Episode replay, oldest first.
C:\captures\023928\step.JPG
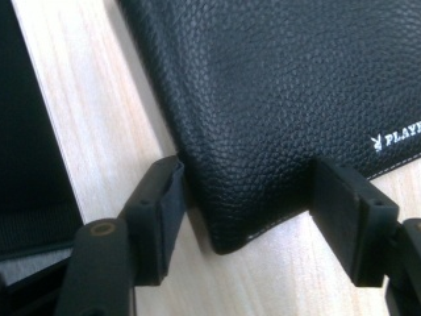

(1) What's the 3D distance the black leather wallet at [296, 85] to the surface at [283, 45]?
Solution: ~1.5 cm
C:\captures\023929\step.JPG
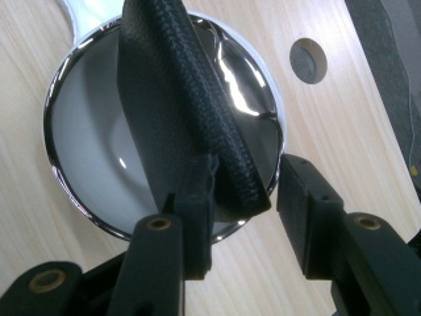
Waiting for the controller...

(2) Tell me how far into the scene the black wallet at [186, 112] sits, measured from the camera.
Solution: ~9.6 cm
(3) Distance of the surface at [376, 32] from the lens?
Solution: ~135.9 cm
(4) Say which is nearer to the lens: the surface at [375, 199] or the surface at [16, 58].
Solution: the surface at [16, 58]
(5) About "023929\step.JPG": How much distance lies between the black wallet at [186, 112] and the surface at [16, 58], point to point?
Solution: ~17.9 cm
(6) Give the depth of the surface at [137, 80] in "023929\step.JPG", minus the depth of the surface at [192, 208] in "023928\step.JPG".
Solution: 4.6 cm
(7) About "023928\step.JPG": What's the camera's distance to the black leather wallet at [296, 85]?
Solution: ~10.8 cm
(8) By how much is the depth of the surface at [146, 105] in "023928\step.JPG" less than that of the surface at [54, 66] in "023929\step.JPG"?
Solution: 10.9 cm
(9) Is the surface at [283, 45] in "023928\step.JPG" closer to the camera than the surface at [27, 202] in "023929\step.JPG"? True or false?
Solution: true
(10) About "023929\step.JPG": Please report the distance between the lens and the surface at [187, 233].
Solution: ~7.4 cm
